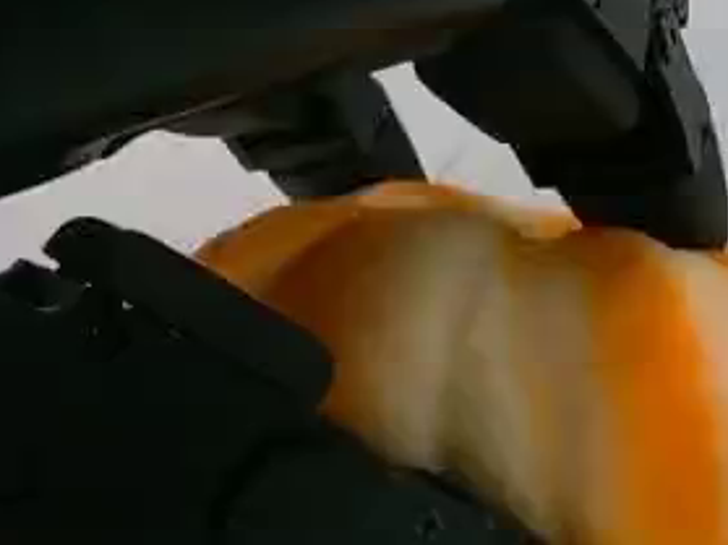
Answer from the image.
point [577, 468] distance from viewpoint: 12.0 centimeters.
direct distance the orange-striped bread roll located at [601, 384]–point [570, 468]: 1.1 centimeters.
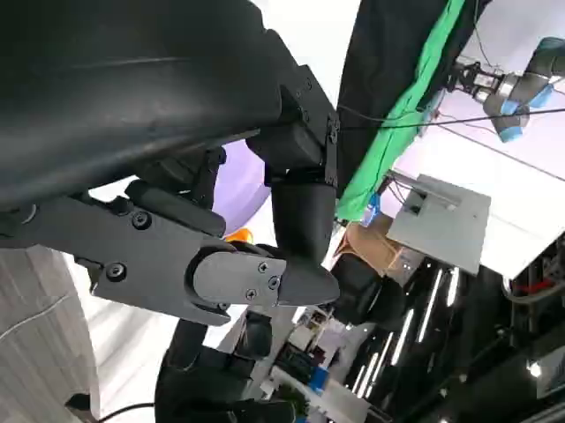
the plate located at [243, 189] distance from viewpoint: 44.8 centimeters.
direct distance the plate located at [243, 189]–point [387, 18]: 53.8 centimeters.
